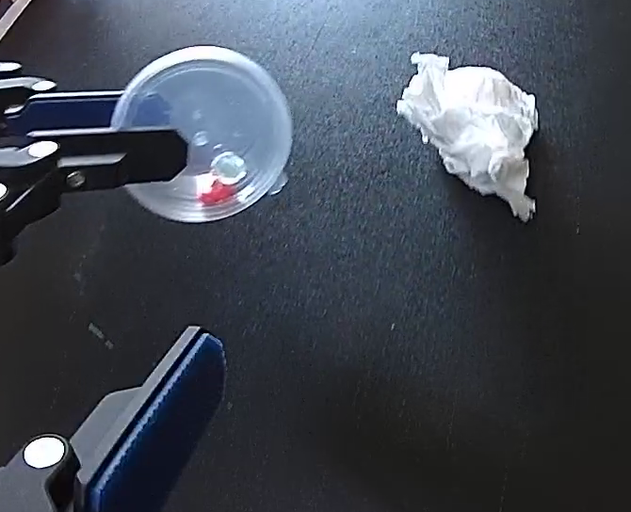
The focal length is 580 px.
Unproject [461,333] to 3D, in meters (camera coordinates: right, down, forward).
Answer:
(0.046, 0.026, 0.183)

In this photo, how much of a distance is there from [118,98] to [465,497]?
0.172 meters

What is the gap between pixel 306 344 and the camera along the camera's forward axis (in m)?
0.202

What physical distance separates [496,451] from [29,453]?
13.2cm

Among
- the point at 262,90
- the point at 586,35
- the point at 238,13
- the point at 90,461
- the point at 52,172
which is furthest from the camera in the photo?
the point at 238,13

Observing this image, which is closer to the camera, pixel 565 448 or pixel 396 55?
pixel 565 448

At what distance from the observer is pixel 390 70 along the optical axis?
0.239 metres

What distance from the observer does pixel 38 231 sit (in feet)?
0.924

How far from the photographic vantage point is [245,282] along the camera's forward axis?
22.1 centimetres

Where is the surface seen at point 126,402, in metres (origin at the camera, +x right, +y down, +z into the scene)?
(-0.033, 0.025, 0.095)

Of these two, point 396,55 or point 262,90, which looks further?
point 396,55

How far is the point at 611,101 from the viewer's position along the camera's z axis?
193 millimetres

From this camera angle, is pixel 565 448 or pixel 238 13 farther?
pixel 238 13

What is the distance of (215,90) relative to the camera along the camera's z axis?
17.6cm

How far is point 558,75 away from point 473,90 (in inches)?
2.14

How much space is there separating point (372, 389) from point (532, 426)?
53mm

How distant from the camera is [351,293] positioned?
0.204m

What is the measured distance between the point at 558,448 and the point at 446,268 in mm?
71

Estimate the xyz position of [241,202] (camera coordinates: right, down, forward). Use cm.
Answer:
(-2.6, -1.8, 20.5)

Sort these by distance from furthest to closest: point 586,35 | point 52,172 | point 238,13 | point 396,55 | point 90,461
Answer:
point 238,13 → point 396,55 → point 586,35 → point 52,172 → point 90,461

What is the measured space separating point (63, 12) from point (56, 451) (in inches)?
15.38

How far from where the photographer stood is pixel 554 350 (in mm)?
169

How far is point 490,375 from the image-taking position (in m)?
0.174
